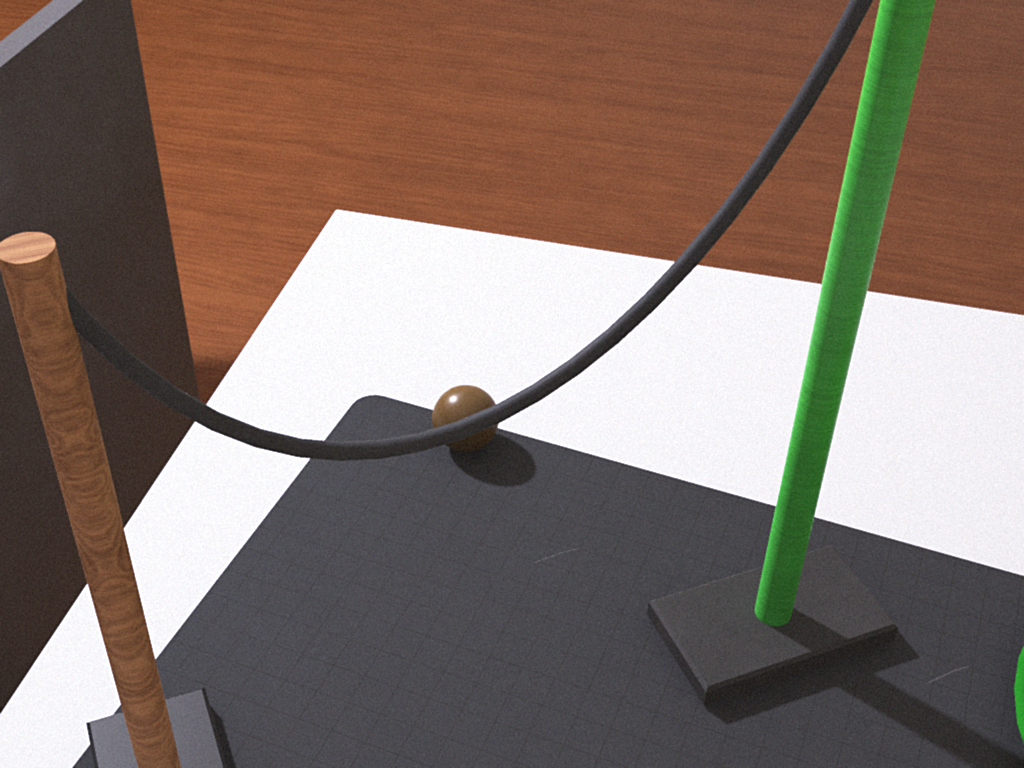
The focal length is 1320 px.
- Find the difference in distance from the camera, the spot at pixel (126, 216) versus the ball at (460, 408). (in centimeters)
- About 24 centimeters.
- What's the distance to the spot at pixel (867, 27) from the camera position? (in centimeters)
- About 286 centimeters.
- The spot at pixel (325, 537) to the ball at (460, 408), how far? (in centimeters)
- About 11 centimeters.
- Can you tell how far the spot at pixel (821, 57) is from the camera? (in centimeters)
- About 50 centimeters.
- So how far is the spot at pixel (867, 27) from the spot at pixel (821, 57)? (in centimeters)
- About 253 centimeters.
- closest to cam between the spot at pixel (325, 537) and the spot at pixel (578, 125)?
- The spot at pixel (325, 537).
